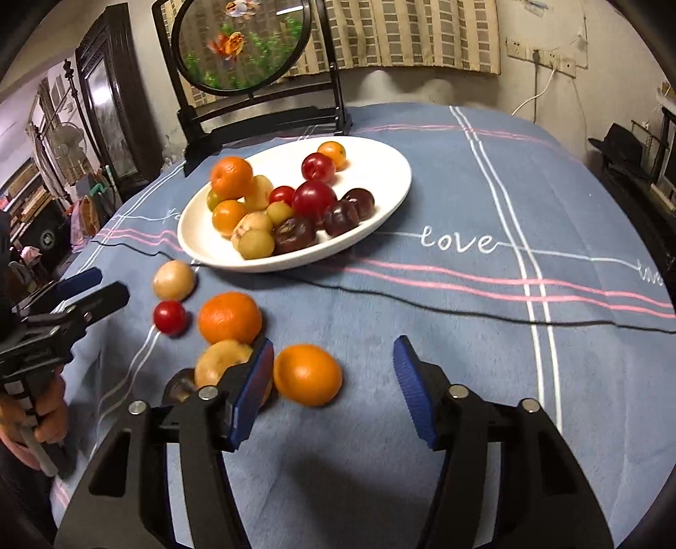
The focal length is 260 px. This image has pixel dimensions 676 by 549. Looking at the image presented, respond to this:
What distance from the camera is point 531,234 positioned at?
184 mm

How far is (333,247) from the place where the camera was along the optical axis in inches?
7.11

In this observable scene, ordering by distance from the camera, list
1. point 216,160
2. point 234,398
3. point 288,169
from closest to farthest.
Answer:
1. point 234,398
2. point 288,169
3. point 216,160

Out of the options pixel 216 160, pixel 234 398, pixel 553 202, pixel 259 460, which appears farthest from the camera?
pixel 216 160

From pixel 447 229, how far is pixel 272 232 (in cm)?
15.1

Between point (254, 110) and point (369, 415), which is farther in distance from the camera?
point (254, 110)

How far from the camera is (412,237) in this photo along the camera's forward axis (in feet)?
0.699

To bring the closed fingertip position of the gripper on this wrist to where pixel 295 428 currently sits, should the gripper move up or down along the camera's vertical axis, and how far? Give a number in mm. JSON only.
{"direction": "down", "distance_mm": 51}

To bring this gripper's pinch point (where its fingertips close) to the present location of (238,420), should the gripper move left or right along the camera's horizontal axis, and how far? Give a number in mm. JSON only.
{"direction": "left", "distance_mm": 31}

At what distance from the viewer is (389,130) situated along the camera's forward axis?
1.269 feet

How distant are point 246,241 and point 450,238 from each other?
16.4 centimetres

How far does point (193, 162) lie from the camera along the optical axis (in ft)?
1.564

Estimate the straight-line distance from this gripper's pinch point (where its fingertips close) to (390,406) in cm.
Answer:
4.6

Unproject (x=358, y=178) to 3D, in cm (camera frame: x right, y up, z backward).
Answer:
(2.7, 11.3, -28.4)

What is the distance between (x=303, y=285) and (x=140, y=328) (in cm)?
17.3

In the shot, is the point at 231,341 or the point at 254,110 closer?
the point at 231,341

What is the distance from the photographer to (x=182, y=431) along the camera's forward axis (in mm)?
53

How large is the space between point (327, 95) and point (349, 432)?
3.836 feet

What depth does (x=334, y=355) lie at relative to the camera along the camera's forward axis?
0.512ft

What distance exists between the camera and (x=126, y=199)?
1379 mm

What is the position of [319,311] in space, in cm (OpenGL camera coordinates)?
(-1.1, -2.5, -18.0)

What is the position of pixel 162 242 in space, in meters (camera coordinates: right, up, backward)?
(-0.217, 0.042, -0.273)

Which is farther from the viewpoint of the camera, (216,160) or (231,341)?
(216,160)

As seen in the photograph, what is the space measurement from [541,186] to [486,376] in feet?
0.823

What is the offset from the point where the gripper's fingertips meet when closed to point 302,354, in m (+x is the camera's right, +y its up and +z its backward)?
(-0.018, -0.005, -0.003)

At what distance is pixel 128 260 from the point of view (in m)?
0.277

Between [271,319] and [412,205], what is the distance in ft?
0.554
